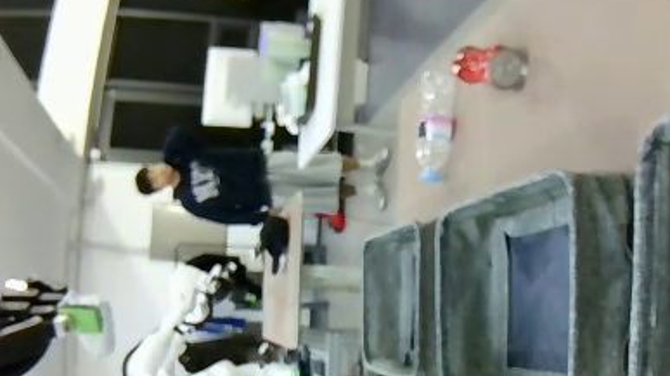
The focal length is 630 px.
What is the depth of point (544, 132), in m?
0.705
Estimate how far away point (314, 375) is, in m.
2.464
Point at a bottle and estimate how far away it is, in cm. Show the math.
Pixel: (437, 111)
Edges: (431, 181), (440, 71)
Size in pixels = sqrt((440 - 431)^2 + (181 - 71)^2) = 110 px
Physical size ≈ 17.2 cm
Distance = focal length * physical size / size in pixels = 630 * 17.2 / 110 = 98.5 cm
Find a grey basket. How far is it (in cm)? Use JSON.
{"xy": [586, 203], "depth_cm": 51.5}
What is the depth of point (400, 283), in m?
1.110
